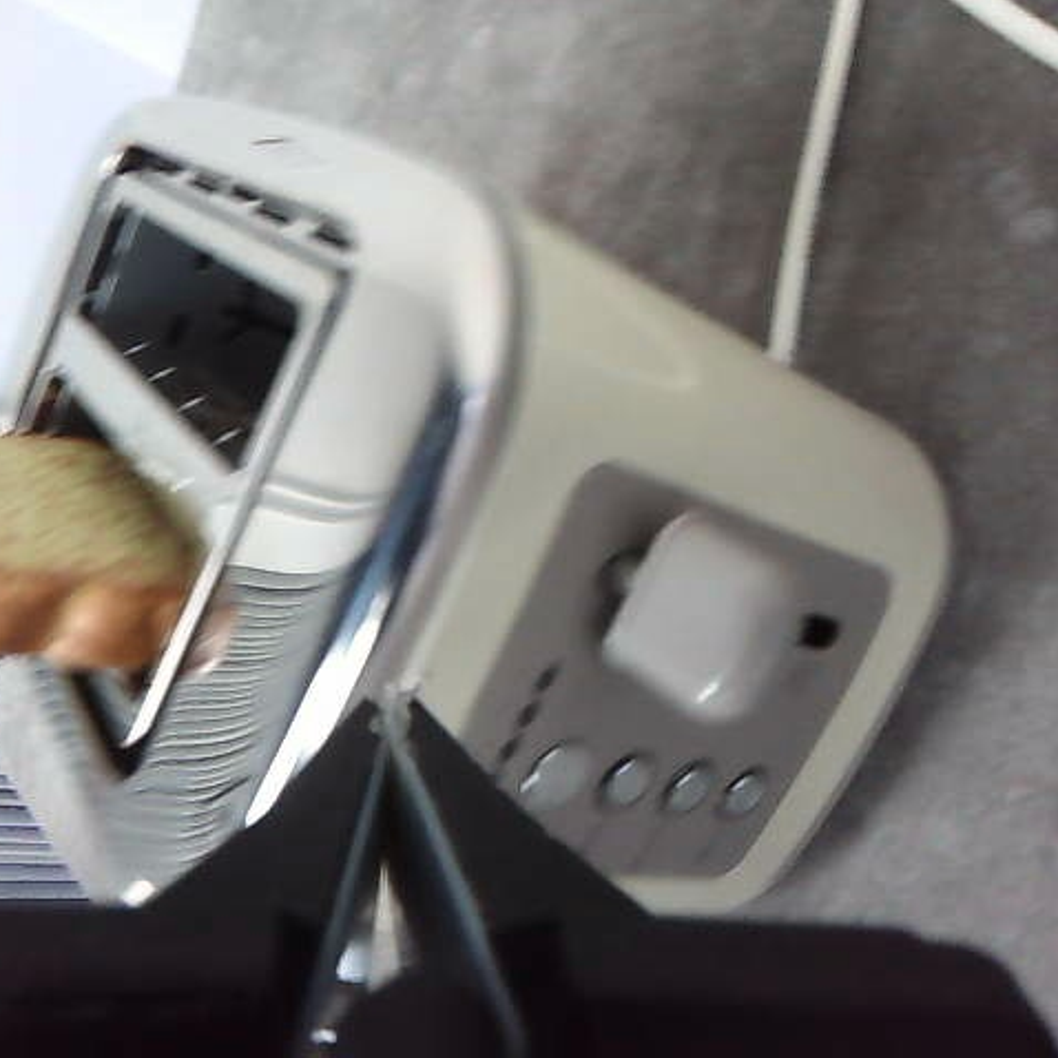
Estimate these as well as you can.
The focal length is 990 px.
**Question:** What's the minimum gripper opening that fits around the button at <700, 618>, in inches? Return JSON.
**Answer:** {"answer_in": 1.1}

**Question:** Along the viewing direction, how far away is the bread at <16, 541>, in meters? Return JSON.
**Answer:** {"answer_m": 0.221}

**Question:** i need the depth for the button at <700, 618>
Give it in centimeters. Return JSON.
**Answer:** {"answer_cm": 16.2}

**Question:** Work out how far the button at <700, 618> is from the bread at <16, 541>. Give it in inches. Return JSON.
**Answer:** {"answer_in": 5.8}

